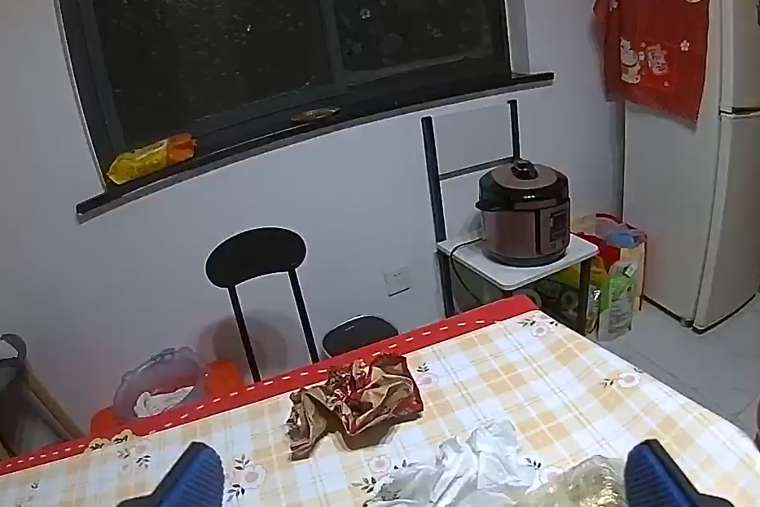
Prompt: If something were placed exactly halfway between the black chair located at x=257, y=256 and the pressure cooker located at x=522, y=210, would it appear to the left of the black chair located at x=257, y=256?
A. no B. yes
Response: A. no

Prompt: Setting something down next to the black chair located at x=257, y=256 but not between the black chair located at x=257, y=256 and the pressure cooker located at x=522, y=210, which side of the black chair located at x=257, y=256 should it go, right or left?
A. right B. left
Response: B. left

